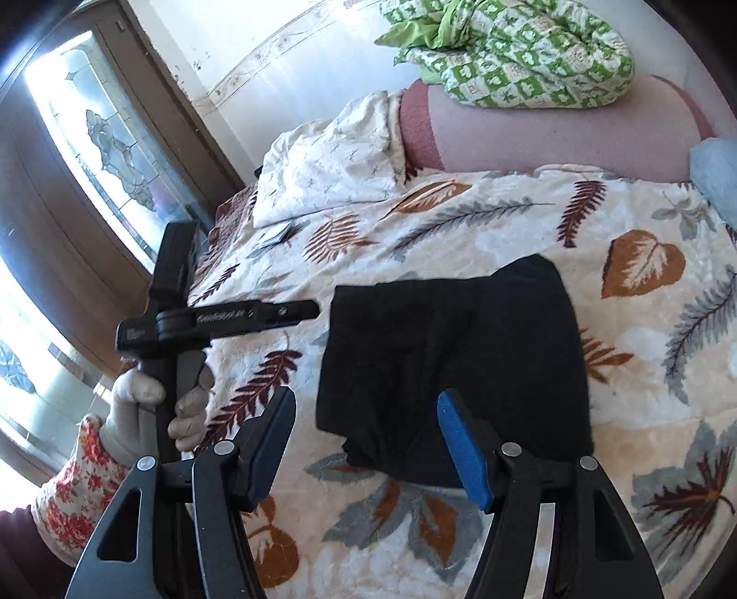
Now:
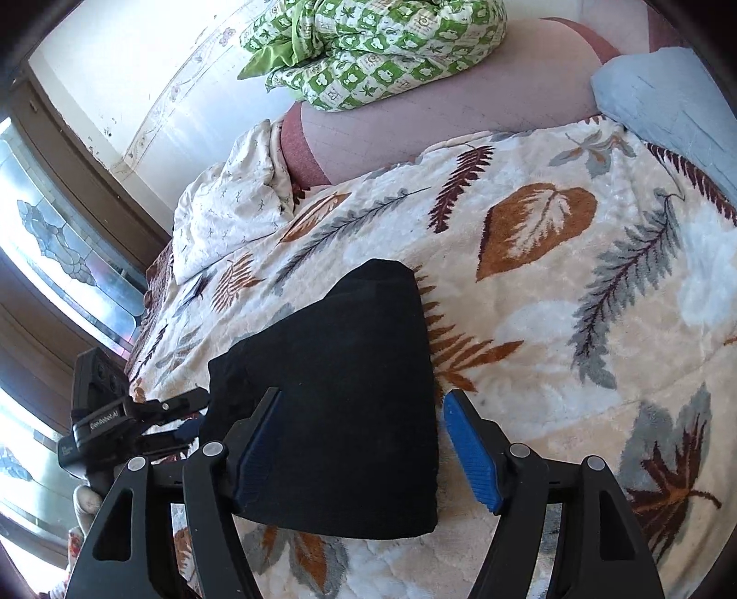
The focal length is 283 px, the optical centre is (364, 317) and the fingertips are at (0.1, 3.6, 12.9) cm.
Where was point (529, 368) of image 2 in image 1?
[637, 376]
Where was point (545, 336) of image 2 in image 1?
[647, 355]
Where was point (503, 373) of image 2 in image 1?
[623, 375]
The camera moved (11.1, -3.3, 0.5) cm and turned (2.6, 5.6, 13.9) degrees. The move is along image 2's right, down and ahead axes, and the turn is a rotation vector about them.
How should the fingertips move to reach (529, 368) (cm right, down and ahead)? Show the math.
In image 1: (637, 376)
Lens distortion: too large to triangulate
Depth by eye ≈ 16.7 cm
Right of the camera ≈ 11.2 cm
Down from the camera ≈ 3.4 cm
From the fingertips = (right, down, depth) - fingertips = (11.2, 3.4, 16.7) - (0.1, 3.6, 12.9) = (11.1, -0.2, 3.8) cm
Would the fingertips close on that exact spot? no
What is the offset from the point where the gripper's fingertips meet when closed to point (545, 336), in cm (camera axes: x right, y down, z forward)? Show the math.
In image 1: (647, 355)
Lens distortion: too large to triangulate
Depth by eye ≈ 17.4 cm
Right of the camera ≈ 13.0 cm
Down from the camera ≈ 1.3 cm
From the fingertips = (right, down, depth) - fingertips = (13.0, 1.3, 17.4) - (0.1, 3.6, 12.9) = (12.9, -2.3, 4.5) cm
Would the fingertips close on that exact spot? no
